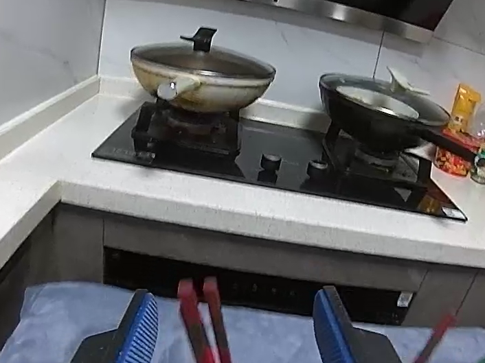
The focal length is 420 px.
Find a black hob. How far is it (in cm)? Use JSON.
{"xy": [226, 148], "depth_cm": 88.7}
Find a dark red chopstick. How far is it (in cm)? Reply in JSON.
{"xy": [226, 359], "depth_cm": 23.4}
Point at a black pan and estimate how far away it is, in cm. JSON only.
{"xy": [387, 117], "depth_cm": 81.2}
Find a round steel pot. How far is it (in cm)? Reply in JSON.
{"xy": [199, 80], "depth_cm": 76.8}
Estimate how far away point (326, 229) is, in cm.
67.8
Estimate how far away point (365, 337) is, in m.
0.09
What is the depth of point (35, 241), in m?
0.62
